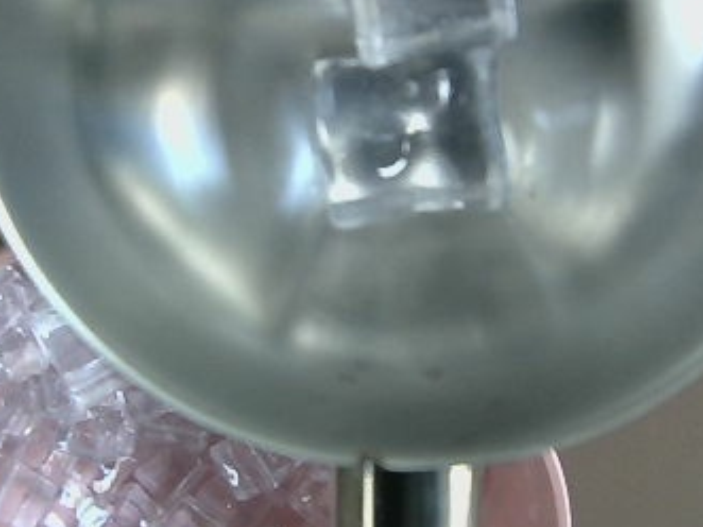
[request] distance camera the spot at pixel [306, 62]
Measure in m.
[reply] 0.111 m, roughly.
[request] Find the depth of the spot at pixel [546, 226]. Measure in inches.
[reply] It's 4.3 in away.
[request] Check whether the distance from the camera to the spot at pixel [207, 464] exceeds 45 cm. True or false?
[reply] False.
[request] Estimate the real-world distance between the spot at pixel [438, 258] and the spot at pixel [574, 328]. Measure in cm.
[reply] ~1.6 cm
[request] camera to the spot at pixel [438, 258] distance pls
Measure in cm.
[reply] Its depth is about 11.0 cm.
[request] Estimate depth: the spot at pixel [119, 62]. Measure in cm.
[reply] It's roughly 11.1 cm from the lens.
